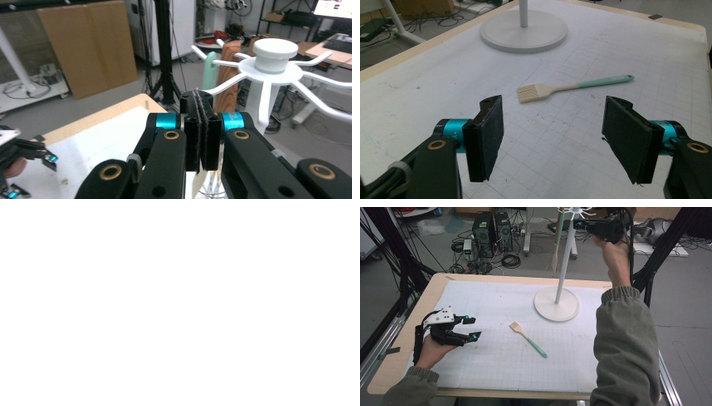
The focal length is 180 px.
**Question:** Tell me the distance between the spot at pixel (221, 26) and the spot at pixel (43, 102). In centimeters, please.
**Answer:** 265

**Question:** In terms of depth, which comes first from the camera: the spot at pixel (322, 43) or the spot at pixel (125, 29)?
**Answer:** spot at pixel (322, 43)

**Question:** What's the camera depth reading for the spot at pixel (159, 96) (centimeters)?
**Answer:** 179

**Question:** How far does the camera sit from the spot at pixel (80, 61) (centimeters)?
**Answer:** 177

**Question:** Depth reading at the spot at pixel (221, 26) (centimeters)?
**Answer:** 289

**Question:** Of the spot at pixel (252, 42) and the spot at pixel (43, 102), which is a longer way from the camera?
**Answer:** spot at pixel (252, 42)

